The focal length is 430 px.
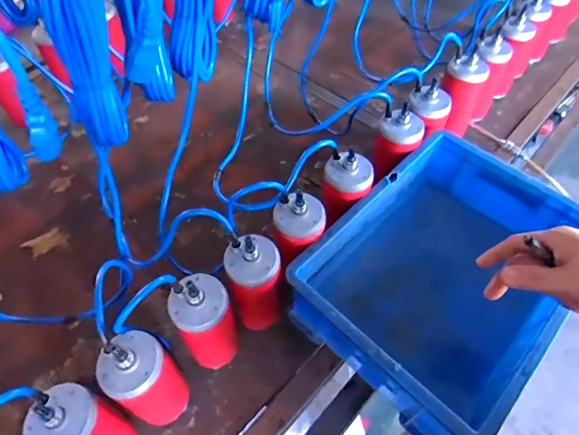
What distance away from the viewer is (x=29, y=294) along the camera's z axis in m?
0.716

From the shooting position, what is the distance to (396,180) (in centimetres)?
68.8

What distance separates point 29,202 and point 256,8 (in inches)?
23.63

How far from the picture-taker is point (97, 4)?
0.385 meters

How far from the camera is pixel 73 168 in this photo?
894 mm

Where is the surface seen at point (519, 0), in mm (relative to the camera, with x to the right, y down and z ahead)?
(502, -475, 921)

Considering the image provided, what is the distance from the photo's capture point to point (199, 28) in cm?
50.9

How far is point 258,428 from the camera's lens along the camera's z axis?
62.5 centimetres

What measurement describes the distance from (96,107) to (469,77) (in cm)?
66.3

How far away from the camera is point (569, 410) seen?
1.356m

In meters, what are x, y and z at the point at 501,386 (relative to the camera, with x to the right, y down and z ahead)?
(0.246, 0.194, 0.526)

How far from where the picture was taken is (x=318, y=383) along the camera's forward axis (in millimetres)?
660

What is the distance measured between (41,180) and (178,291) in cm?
53.9

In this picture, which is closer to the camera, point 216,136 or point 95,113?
point 95,113

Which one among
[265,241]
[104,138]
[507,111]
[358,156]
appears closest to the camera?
[104,138]

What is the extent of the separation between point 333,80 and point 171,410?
0.817m

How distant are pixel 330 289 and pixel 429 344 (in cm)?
17.9

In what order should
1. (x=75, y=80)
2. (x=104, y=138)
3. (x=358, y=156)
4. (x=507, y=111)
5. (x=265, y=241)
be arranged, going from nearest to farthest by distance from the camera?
(x=75, y=80), (x=104, y=138), (x=265, y=241), (x=358, y=156), (x=507, y=111)

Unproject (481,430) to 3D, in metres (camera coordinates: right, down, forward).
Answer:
(0.208, 0.230, 0.495)

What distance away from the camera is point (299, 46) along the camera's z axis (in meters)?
1.107

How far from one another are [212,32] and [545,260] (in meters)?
0.473

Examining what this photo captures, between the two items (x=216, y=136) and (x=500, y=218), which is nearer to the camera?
(x=500, y=218)

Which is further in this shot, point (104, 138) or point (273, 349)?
point (273, 349)
